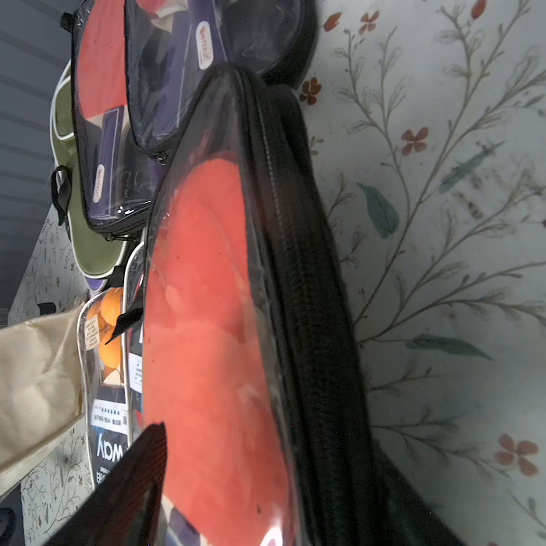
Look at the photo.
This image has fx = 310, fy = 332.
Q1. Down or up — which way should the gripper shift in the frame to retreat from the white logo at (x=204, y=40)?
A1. down

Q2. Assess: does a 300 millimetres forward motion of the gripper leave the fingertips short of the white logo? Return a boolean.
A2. False

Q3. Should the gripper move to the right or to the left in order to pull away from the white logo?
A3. right

